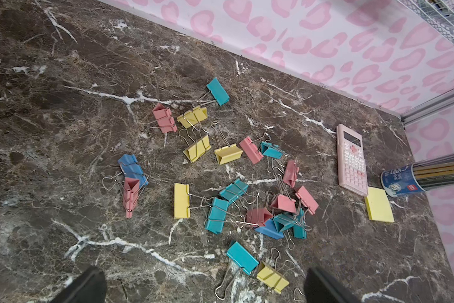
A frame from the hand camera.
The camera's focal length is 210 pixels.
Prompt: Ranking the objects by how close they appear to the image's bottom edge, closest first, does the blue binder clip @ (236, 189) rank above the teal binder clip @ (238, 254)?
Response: no

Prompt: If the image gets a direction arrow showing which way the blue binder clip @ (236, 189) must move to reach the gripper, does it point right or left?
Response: left

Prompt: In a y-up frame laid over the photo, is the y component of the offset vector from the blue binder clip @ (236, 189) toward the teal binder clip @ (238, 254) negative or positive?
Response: negative

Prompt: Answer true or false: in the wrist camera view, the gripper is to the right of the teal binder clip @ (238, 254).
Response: false

